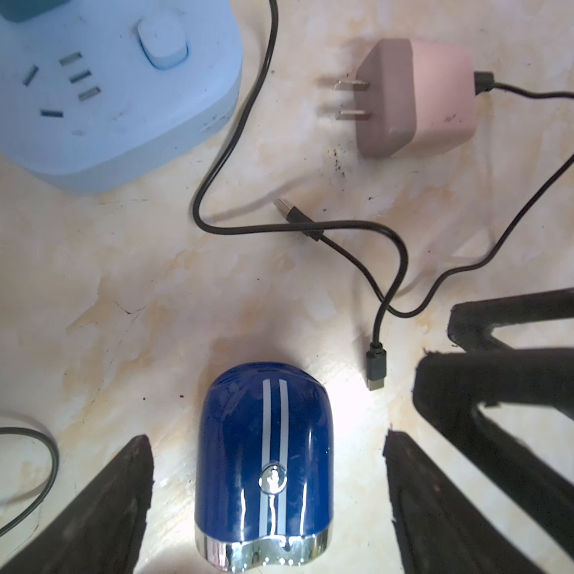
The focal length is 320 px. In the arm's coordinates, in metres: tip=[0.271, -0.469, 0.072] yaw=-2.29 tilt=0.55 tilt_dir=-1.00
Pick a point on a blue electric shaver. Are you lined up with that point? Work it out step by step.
Blue electric shaver: pixel (266, 467)
Where the gripper would land: (252, 423)
Offset right in the picture ≈ 0.006 m
Offset up in the picture ≈ -0.015 m
Picture right, in the arm's axes = (cos(yaw), sin(yaw)) = (cos(-2.29), sin(-2.29)) = (-0.659, -0.752)
Picture up, in the arm's axes = (-sin(yaw), cos(yaw)) = (0.752, -0.659)
Move = offset right × picture right + offset up × picture up = 0.006 × (-0.659, -0.752) + (-0.015) × (0.752, -0.659) = (-0.015, 0.005) m
Goal = tip + move = (0.271, -0.469) + (-0.015, 0.005) = (0.256, -0.464) m
Distance to move = √((-0.015)² + 0.005²) = 0.016 m
Lined up (within 0.02 m)? 0.016 < 0.02, so yes
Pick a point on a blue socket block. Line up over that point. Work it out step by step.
Blue socket block: pixel (80, 84)
Where the gripper would land: (252, 423)
Offset right in the picture ≈ -0.061 m
Offset up in the picture ≈ 0.115 m
Picture right, in the arm's axes = (cos(yaw), sin(yaw)) = (cos(-2.29), sin(-2.29)) = (-0.659, -0.752)
Picture up, in the arm's axes = (-sin(yaw), cos(yaw)) = (0.752, -0.659)
Move = offset right × picture right + offset up × picture up = -0.061 × (-0.659, -0.752) + 0.115 × (0.752, -0.659) = (0.127, -0.030) m
Goal = tip + move = (0.271, -0.469) + (0.127, -0.030) = (0.398, -0.499) m
Distance to move = √(0.127² + (-0.030)²) = 0.130 m
Lined up to begin with (within 0.02 m)? 0.130 ≥ 0.02, so no
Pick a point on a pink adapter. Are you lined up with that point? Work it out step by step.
Pink adapter: pixel (418, 97)
Where the gripper would land: (252, 423)
Offset right in the picture ≈ 0.073 m
Offset up in the picture ≈ 0.125 m
Picture right, in the arm's axes = (cos(yaw), sin(yaw)) = (cos(-2.29), sin(-2.29)) = (-0.659, -0.752)
Picture up, in the arm's axes = (-sin(yaw), cos(yaw)) = (0.752, -0.659)
Move = offset right × picture right + offset up × picture up = 0.073 × (-0.659, -0.752) + 0.125 × (0.752, -0.659) = (0.046, -0.137) m
Goal = tip + move = (0.271, -0.469) + (0.046, -0.137) = (0.317, -0.606) m
Distance to move = √(0.046² + (-0.137)²) = 0.145 m
Lined up (within 0.02 m)? 0.145 ≥ 0.02, so no
